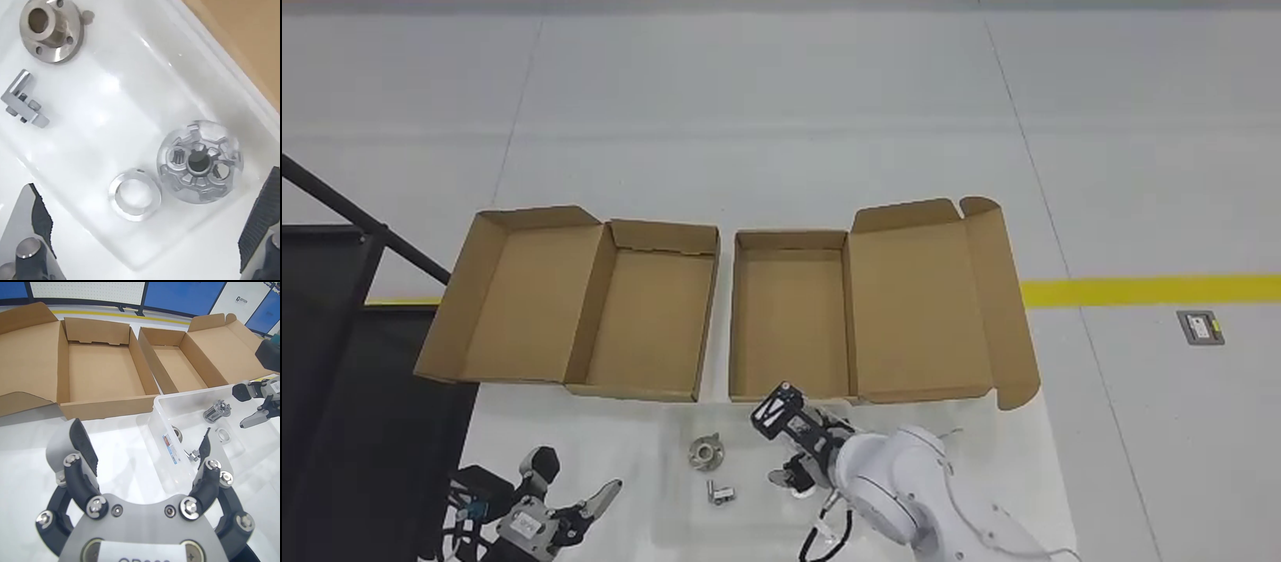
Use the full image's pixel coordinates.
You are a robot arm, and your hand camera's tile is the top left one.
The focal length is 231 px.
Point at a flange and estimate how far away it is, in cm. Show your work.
Pixel: (50, 27)
Opposite edges: (19, 26), (83, 26)
Size in the image = 83 - 19 = 64 px
Actual size ≈ 5.5 cm
Distance = focal length · actual size / size in the image = 231 · 5.5 / 64 = 19.9 cm
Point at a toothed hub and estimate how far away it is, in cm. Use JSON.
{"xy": [201, 168], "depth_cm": 16.8}
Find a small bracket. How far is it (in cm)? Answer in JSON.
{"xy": [23, 99], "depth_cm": 21.3}
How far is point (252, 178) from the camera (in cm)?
20.2
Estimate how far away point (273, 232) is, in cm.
8.2
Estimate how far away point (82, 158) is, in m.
0.23
